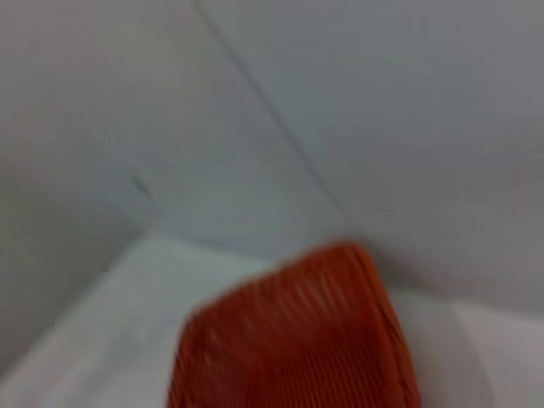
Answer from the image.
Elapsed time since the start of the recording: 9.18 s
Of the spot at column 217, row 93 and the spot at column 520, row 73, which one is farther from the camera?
The spot at column 217, row 93.
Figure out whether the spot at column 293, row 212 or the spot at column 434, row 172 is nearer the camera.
The spot at column 434, row 172.
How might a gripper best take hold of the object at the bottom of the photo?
Grasp it gently by its upper rim.
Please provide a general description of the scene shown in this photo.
The photo is a blurry view of pale, whitish-grey surfaces, with a thin dark line running diagonally across the upper part. A reddish-orange container with ribbed or slotted sides is partly visible at the bottom edge. No other distinct objects can be made out.
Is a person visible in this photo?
No, there is no person visible in the photo.
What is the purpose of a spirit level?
A spirit level is used to check whether a surface is perfectly horizontal or vertical.
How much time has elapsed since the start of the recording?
The elapsed time since the start of the recording is 9.18 seconds.
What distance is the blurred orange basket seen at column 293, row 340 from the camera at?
506 millimeters.
